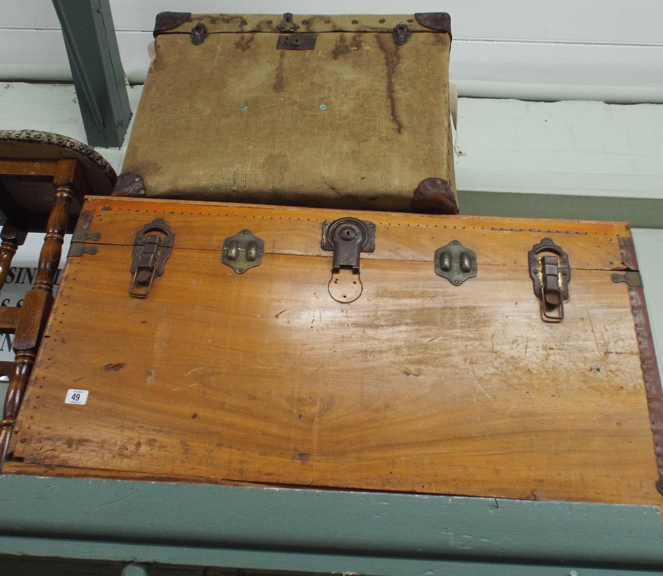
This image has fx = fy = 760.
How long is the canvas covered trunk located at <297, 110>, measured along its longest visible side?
Lengthwise, the canvas covered trunk located at <297, 110> comes in at around 55 cm.
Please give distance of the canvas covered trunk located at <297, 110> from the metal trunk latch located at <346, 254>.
The real-world distance between the canvas covered trunk located at <297, 110> and the metal trunk latch located at <346, 254> is approximately 29 cm.
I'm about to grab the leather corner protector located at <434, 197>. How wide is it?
For the leather corner protector located at <434, 197>, the width is 7 cm.
